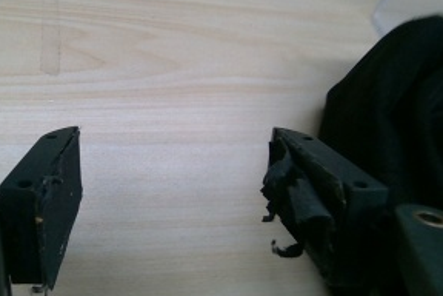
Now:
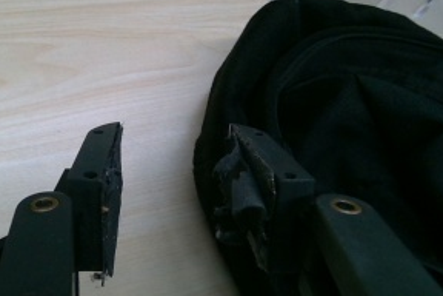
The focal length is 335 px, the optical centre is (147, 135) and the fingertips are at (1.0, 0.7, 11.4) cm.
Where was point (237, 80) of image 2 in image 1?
[387, 93]
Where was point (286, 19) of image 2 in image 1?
[433, 39]
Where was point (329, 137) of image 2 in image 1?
out of view
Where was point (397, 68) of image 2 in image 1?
out of view
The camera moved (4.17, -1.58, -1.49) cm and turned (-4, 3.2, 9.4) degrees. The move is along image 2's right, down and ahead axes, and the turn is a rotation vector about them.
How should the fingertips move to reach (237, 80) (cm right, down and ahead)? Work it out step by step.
In image 1: (387, 93)
Lens distortion: small
Without the rotation = (387, 93) rotated by (4, -3.2, -9.4) degrees = (352, 35)
Disparity in x = 352 − 237 = 115 px
Pixels from centre = 352 − 147 = 205 px
Depth = (focal length × move right − pixels from centre × move ahead) ÷ disparity = (335 × 4.17 − 205 × (-1.49)) ÷ 115 = (1396.95 − (-305.45)) ÷ 115 = 1702.4 ÷ 115 = 14.8 cm
Right of the camera = (x − centre x) × depth ÷ focal length = (237 − 147) × 14.8 ÷ 335 = 4.0 cm
Down from the camera = (y − centre y) × depth ÷ focal length = (80 − 135) × 14.8 ÷ 335 = -2.4 cm
Offset = (right, down, depth) − fingertips = (4.0, -2.4, 14.8) − (1.0, 0.7, 11.4) = (3.0, -3.1, 3.4) cm
Is that point where the fingertips would close? no
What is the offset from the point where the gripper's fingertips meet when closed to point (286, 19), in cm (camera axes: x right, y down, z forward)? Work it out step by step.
In image 1: (433, 39)
Lens distortion: small
Without the rotation = (433, 39) rotated by (4, -3.2, -9.4) degrees = (389, -26)
Disparity in x = 389 − 286 = 103 px
Pixels from centre = 389 − 147 = 242 px
Depth = (focal length × move right − pixels from centre × move ahead) ÷ disparity = (335 × 4.17 − 242 × (-1.49)) ÷ 103 = (1396.95 − (-360.58)) ÷ 103 = 1757.53 ÷ 103 = 17.1 cm
Right of the camera = (x − centre x) × depth ÷ focal length = (286 − 147) × 17.1 ÷ 335 = 7.1 cm
Down from the camera = (y − centre y) × depth ÷ focal length = (19 − 135) × 17.1 ÷ 335 = -5.9 cm
Offset = (right, down, depth) − fingertips = (7.1, -5.9, 17.1) − (1.0, 0.7, 11.4) = (6.1, -6.6, 5.7) cm
Is that point where the fingertips would close? no
